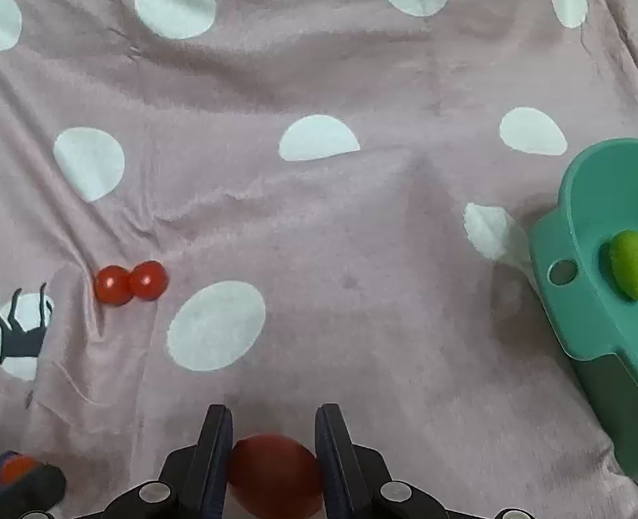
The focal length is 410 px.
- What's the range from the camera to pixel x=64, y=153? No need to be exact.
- About 0.28 metres.
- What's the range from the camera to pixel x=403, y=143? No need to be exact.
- About 0.34 metres.
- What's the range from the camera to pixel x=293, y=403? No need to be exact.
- About 0.20 metres.
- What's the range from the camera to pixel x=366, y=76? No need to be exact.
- About 0.33 metres.
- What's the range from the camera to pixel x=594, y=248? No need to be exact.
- About 0.21 metres.
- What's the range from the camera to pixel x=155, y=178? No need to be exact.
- About 0.31 metres.
